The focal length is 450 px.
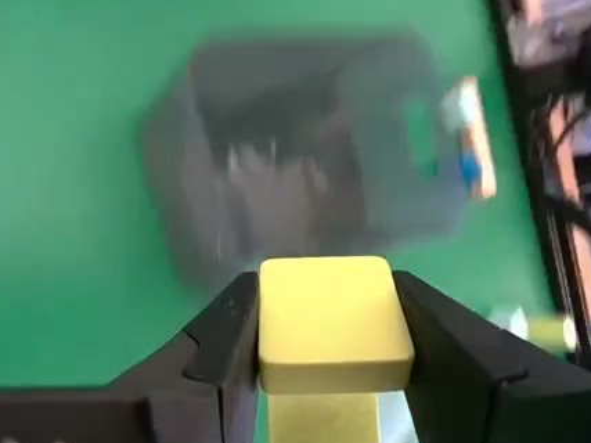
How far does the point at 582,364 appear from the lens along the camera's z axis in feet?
1.900

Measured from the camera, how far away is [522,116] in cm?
55.6

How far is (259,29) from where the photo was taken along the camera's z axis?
322 millimetres

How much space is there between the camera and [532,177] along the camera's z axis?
0.566 meters

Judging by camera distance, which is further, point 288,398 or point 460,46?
point 460,46

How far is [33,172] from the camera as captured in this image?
0.219 meters

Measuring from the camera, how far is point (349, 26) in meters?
0.386

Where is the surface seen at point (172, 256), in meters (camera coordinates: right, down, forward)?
(-0.074, 0.021, 0.266)

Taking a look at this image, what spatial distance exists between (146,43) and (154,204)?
0.317ft

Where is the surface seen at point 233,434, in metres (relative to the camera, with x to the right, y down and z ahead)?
(-0.010, 0.034, 0.071)

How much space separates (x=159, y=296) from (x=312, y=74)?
205mm

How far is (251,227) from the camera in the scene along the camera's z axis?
30.3 centimetres

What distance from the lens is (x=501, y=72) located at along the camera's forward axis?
0.560 m

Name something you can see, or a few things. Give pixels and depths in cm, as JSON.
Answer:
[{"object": "yellow block", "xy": [335, 321], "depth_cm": 9.5}]

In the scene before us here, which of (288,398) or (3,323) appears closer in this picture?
(288,398)

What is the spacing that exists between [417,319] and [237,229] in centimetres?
22.1

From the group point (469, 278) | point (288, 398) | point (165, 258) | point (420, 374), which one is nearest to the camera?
point (420, 374)

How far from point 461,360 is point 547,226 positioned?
0.585 meters
